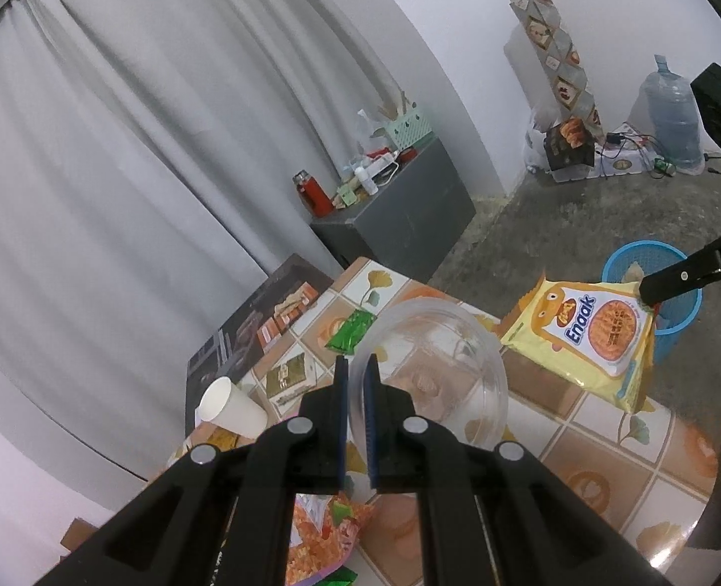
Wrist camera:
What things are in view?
In view are a black gripper, a yellow snack packet, a clear round lid-like object, a white cup, green wrappers, a grey cabinet, a red bottle, a blue basket, a water jug and a curtain.
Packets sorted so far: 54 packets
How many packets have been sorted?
54 packets.
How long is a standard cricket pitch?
A standard cricket pitch is 22 yards long, or about 20 metres.
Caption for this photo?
A robot gripper reaches over a tiled table scattered with snack packets and a paper cup.
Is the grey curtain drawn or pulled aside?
The grey curtain is drawn, hanging in long folds.
What's the distance to pixel 254,68 from the camera position in inches?
37.2 inches
